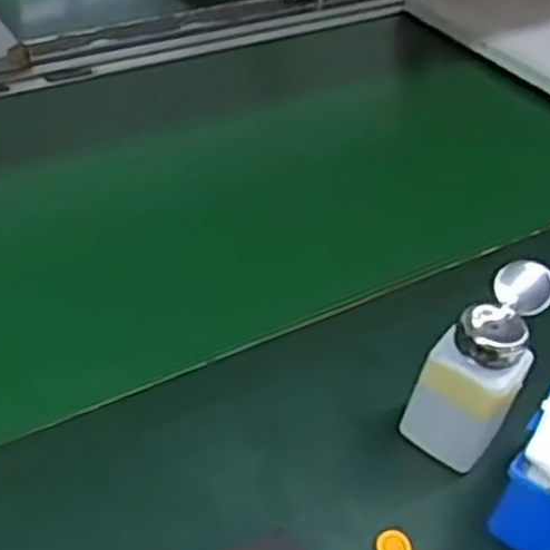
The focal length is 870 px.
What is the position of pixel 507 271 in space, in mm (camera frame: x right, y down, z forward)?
(135, -2, 520)

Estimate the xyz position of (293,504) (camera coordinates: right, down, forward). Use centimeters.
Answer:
(1.0, 13.6, 52.0)

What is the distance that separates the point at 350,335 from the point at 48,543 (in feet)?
0.801

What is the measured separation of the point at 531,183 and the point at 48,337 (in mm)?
483

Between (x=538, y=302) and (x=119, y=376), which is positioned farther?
(x=119, y=376)

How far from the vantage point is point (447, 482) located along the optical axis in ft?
1.805

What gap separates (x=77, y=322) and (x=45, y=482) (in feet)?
1.144

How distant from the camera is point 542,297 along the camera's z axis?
51.8 cm

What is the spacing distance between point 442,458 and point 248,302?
29.7cm

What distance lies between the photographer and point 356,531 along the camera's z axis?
51.6cm

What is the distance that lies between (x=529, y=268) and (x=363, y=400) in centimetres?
14.1

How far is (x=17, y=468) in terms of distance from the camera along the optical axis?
1.644 ft

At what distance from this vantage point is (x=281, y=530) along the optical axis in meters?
0.505

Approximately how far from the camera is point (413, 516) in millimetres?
525

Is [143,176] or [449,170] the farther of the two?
[449,170]

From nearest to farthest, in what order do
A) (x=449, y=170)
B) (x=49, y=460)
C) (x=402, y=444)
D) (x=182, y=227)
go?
(x=49, y=460), (x=402, y=444), (x=182, y=227), (x=449, y=170)

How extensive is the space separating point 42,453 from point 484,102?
65.3 centimetres

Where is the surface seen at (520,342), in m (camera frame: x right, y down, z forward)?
(0.141, 0.039, 0.515)

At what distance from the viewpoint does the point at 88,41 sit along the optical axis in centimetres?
93.7

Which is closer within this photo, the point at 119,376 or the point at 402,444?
the point at 402,444

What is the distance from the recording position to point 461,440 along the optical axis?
1.849ft

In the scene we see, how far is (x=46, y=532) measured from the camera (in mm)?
477

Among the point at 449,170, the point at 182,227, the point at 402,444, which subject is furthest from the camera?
the point at 449,170
